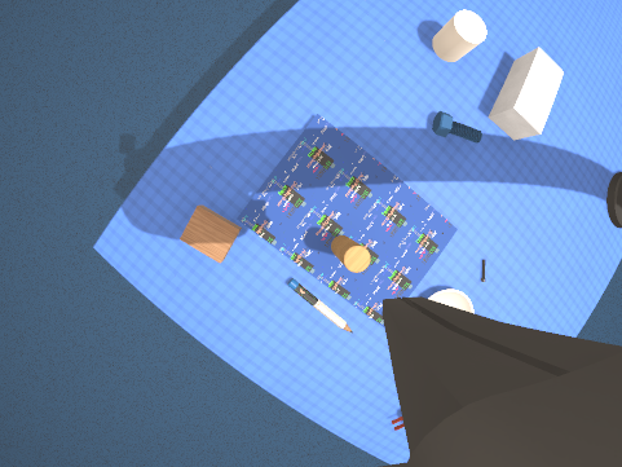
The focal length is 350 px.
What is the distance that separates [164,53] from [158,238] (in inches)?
45.00

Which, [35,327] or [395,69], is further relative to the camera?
[35,327]

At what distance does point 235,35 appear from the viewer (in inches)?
46.81

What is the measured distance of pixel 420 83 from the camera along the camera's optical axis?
1.223ft

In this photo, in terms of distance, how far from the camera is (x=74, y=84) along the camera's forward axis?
114.7 cm

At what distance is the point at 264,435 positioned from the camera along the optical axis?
4.501 feet

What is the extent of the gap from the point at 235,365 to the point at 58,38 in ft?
5.30

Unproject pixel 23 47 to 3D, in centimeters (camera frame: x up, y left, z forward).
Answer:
(85.7, 133.7, 109.3)

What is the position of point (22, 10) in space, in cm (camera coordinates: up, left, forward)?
(107.8, 140.8, 106.4)

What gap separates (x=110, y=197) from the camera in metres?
1.22

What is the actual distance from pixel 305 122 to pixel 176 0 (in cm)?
125.9

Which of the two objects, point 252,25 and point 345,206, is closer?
point 345,206

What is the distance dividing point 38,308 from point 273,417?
1156mm

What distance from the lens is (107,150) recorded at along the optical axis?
47.03 inches

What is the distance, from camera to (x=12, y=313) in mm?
1222

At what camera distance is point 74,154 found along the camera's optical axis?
3.877 ft

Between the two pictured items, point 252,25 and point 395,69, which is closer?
point 395,69
